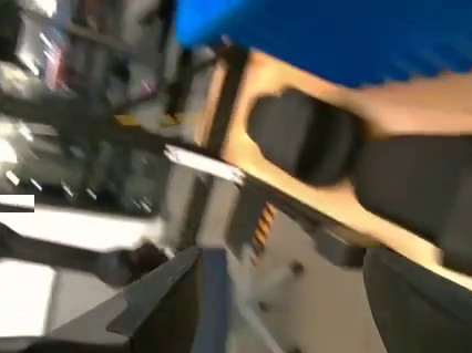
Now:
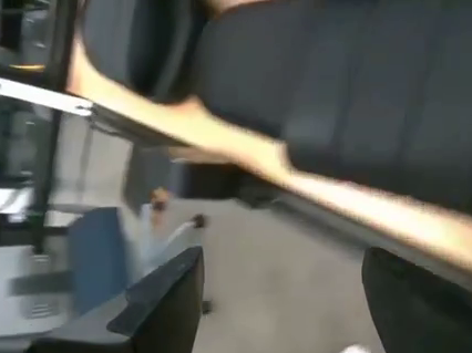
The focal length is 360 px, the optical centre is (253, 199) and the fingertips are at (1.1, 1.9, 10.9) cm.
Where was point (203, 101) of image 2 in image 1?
[357, 196]
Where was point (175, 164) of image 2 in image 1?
[342, 242]
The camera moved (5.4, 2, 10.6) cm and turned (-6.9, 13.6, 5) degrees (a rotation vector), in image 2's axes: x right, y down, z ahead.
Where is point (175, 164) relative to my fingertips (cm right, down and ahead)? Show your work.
Match in image 1: (342, 242)
Lens distortion: small
With the camera's turn undone = (342, 242) rotated by (6.9, -13.6, -5) degrees = (256, 194)
Shift in x = 256 - 175 = 81 px
Pixels from centre = 256 - 253 = 3 px
Depth = (focal length × move right - pixels from centre × move ahead) / shift = (360 × 5.4 - 3 × 10.6) / 81 = (1944 - 31.8) / 81 = 1912.2 / 81 = 23.6 cm
Right of the camera = (x - centre x) × depth / focal length = (175 - 253) × 23.6 / 360 = -5.1 cm
Down from the camera = (y - centre y) × depth / focal length = (164 - 199) × 23.6 / 360 = -2.3 cm
From the fingertips = (right, down, depth) - fingertips = (-5.1, -2.3, 23.6) - (1.1, 1.9, 10.9) = (-6.2, -4.2, 12.7) cm
Would the fingertips close on that exact spot? no
